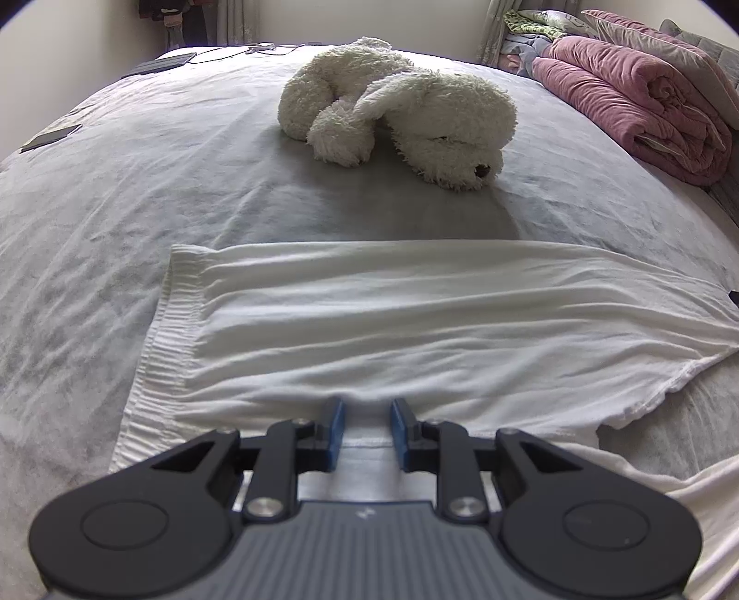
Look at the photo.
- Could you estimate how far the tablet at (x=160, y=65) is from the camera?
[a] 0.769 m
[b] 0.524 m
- a
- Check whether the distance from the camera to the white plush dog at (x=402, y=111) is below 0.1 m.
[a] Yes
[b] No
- b
